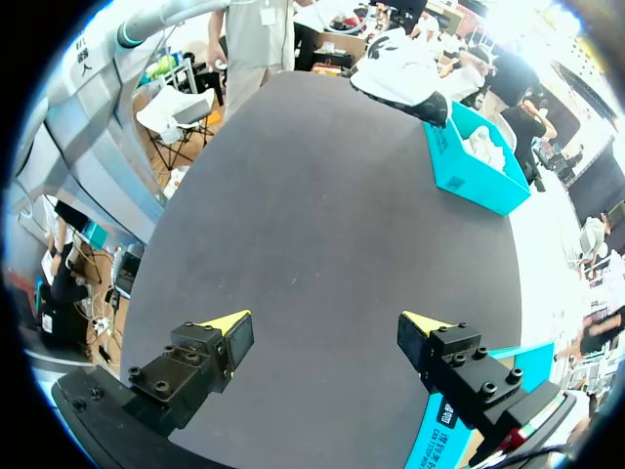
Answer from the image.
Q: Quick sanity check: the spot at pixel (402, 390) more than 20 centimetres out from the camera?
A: Yes
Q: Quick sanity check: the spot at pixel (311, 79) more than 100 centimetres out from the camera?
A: No
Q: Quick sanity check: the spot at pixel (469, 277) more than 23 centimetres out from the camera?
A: Yes
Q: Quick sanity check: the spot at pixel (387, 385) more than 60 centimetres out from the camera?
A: No
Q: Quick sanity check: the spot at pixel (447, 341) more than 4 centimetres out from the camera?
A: Yes
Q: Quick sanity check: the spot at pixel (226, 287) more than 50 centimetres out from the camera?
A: No
